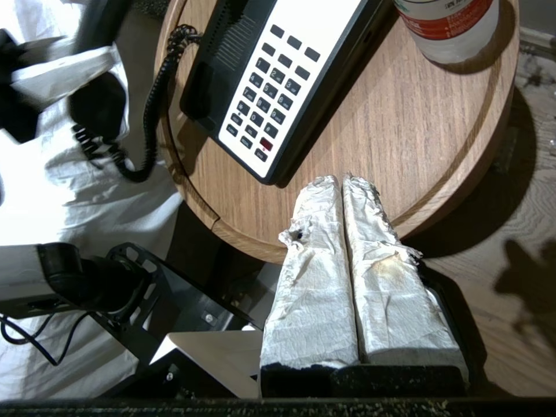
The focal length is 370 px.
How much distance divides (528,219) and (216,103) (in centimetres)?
70.6

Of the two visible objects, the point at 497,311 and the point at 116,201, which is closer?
the point at 116,201

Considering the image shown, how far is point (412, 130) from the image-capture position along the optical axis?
0.323 m

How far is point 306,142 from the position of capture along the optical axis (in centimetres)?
38.0

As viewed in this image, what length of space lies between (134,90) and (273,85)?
349 mm

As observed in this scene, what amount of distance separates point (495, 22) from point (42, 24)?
538mm

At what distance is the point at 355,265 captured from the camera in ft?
0.287

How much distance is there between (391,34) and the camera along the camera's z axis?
329 mm

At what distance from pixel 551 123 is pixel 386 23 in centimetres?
60.3

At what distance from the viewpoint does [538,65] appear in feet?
2.391

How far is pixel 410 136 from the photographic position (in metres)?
0.324

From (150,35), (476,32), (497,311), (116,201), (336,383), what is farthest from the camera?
(497,311)

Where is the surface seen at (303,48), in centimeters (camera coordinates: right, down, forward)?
(2.2, -14.0, 32.5)

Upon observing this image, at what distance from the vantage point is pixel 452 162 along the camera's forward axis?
1.003 feet

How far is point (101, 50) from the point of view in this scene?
1.033 ft

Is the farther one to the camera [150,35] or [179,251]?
[179,251]

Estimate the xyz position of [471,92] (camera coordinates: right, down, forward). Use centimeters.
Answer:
(16.0, -9.6, 29.6)

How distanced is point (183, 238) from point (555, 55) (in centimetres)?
88.1

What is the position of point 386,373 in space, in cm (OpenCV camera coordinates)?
(1.9, 2.9, 6.3)

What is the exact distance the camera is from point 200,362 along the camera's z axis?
1.108 feet

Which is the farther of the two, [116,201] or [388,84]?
[116,201]

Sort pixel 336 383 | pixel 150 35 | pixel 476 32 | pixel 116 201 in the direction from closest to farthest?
pixel 336 383 → pixel 476 32 → pixel 150 35 → pixel 116 201

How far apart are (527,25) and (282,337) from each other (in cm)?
87.0
